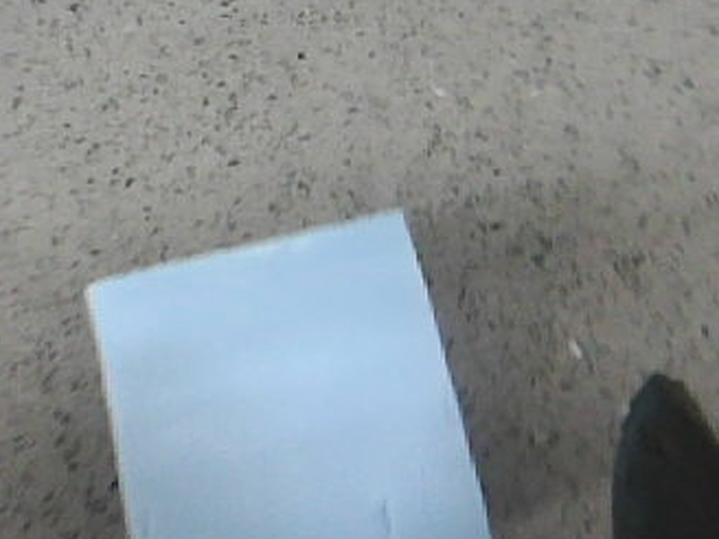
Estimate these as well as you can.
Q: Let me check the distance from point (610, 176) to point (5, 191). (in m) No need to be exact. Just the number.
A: 0.15
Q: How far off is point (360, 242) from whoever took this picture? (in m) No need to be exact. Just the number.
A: 0.20
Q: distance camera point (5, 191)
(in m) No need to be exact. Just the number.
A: 0.26
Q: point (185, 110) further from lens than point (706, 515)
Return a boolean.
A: true
